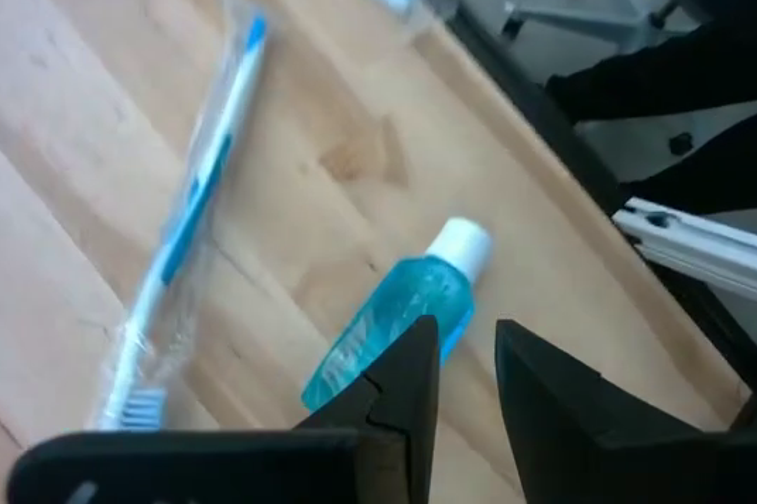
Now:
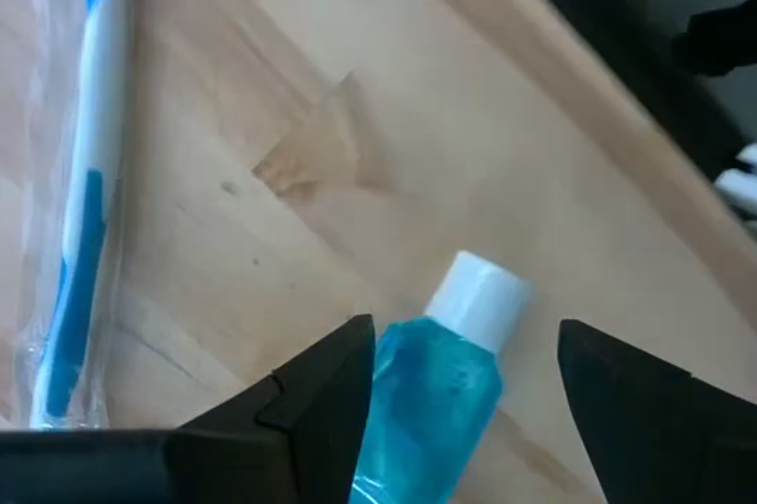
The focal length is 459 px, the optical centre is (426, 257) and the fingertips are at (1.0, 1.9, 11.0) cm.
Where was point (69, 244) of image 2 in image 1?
[202, 175]
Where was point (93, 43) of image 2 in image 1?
[245, 69]
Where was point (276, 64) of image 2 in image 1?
[342, 102]
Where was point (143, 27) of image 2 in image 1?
[268, 68]
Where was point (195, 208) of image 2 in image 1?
[278, 175]
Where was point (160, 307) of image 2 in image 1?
[241, 231]
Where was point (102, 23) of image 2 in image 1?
[252, 60]
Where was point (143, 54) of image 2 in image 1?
[265, 83]
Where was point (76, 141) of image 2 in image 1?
[222, 120]
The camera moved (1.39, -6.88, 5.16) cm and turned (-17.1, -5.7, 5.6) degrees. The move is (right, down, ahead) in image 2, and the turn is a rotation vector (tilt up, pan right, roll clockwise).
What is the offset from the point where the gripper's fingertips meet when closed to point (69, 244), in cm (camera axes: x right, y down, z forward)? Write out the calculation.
Same point in image 1: (202, 175)
Lens distortion: small
With the camera's turn undone = (202, 175) rotated by (17.1, 5.7, -5.6) degrees = (224, 51)
Parallax in y = 51 − 244 = -193 px
Pixels from centre = 51 − 257 = -206 px
Depth = (focal length × move down − pixels from centre × move ahead) / parallax = (459 × (-6.88) − (-206) × 5.16) / (-193) = (-3157.92 − (-1062.96)) / (-193) = -2094.96 / (-193) = 10.9 cm
Right of the camera = (x − centre x) × depth / focal length = (69 − 426) × 10.9 / 459 = -8.5 cm
Down from the camera = (y − centre y) × depth / focal length = (244 − 257) × 10.9 / 459 = -0.3 cm
From the fingertips = (right, down, depth) − fingertips = (-8.5, -0.3, 10.9) − (1.0, 1.9, 11.0) = (-9.5, -2.2, -0.1) cm
Is that point where the fingertips would close? no
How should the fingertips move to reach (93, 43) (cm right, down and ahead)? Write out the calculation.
Same point in image 1: (245, 69)
Lens distortion: small
With the camera's turn undone = (245, 69) rotated by (17.1, 5.7, -5.6) degrees = (241, -86)
Parallax in x = 241 − 93 = 148 px
Pixels from centre = 241 − 426 = -185 px
Depth = (focal length × move right − pixels from centre × move ahead) / parallax = (459 × 1.39 − (-185) × 5.16) / 148 = (638.01 − (-954.6)) / 148 = 1592.61 / 148 = 10.8 cm
Right of the camera ≈ -8.0 cm
Down from the camera ≈ -5.1 cm
From the fingertips = (right, down, depth) − fingertips = (-8.0, -5.1, 10.8) − (1.0, 1.9, 11.0) = (-9.0, -7.0, -0.2) cm
Is that point where the fingertips would close? no
